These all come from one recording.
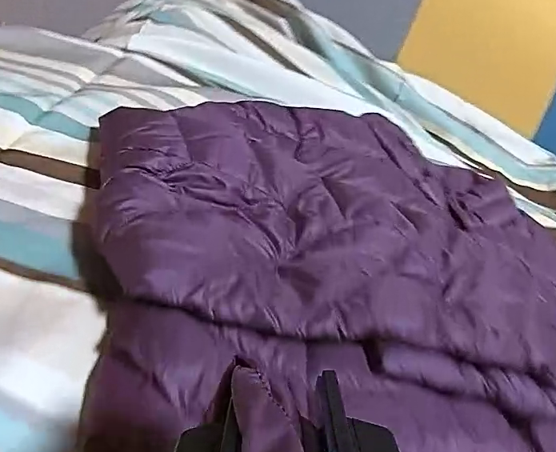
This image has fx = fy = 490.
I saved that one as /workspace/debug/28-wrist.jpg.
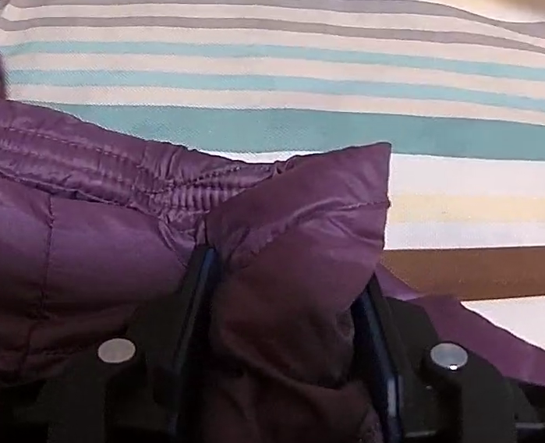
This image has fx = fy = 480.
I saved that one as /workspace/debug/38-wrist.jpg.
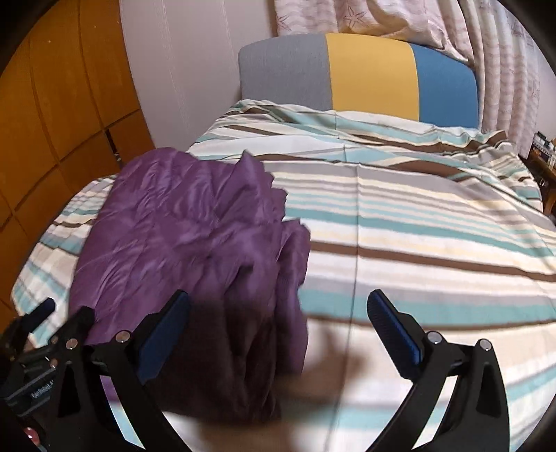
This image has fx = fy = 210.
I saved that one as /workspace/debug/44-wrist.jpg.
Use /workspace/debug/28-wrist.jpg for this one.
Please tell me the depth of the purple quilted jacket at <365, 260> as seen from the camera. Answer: about 11.2 inches
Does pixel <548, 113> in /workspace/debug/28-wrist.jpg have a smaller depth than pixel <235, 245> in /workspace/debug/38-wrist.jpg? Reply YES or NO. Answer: NO
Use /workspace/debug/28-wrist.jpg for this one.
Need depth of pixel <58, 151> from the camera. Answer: about 11.9 inches
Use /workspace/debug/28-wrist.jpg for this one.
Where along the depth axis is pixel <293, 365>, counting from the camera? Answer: about 8.6 inches
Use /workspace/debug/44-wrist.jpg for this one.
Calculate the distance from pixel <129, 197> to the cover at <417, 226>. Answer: about 13.9 inches
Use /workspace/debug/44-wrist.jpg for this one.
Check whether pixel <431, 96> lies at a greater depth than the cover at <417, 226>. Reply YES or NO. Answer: YES
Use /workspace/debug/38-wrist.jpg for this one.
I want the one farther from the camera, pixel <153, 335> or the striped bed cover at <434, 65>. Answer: the striped bed cover at <434, 65>
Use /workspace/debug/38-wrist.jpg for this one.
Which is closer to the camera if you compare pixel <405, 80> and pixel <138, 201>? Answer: pixel <138, 201>
